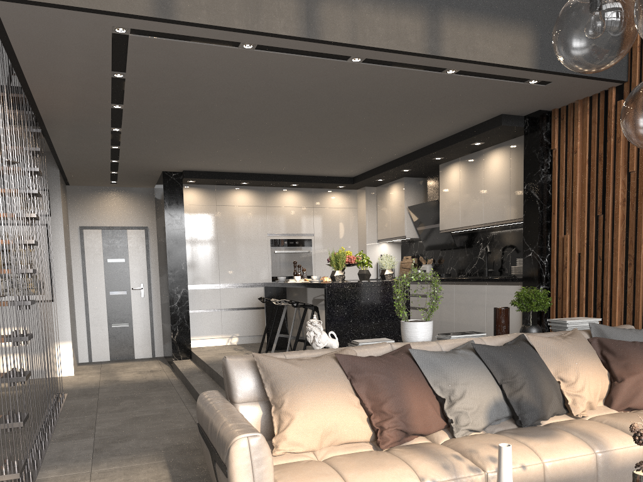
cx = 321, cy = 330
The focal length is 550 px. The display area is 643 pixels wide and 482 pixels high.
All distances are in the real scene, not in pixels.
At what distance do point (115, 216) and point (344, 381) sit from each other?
22.2ft

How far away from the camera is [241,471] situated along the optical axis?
2.12m

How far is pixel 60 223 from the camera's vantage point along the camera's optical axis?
7037 mm

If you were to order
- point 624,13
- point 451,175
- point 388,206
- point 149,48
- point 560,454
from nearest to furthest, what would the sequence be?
point 624,13
point 560,454
point 149,48
point 451,175
point 388,206

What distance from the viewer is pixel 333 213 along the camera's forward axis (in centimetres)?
849

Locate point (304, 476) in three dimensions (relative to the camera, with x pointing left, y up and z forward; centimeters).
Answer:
(7, -61, 229)

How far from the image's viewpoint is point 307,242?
837cm

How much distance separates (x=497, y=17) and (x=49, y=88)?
10.6 feet

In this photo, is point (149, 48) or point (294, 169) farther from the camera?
point (294, 169)

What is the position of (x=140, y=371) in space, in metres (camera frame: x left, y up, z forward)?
(2.44, -0.56, 7.39)

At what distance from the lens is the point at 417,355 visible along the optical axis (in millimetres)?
3019

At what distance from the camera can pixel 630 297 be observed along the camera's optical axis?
170 inches

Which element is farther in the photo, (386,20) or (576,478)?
(386,20)

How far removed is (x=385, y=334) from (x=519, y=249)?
197 cm

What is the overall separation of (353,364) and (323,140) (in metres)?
3.69

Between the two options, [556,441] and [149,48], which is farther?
[149,48]

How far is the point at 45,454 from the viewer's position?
12.9ft

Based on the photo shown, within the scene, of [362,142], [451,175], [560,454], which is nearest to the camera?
[560,454]

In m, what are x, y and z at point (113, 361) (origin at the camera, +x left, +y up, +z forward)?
(3.20, -0.47, 8.44)

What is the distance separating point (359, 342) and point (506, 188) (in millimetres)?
3143

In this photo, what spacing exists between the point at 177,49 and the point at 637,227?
354 centimetres

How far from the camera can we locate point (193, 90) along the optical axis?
4155mm

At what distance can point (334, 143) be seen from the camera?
596cm
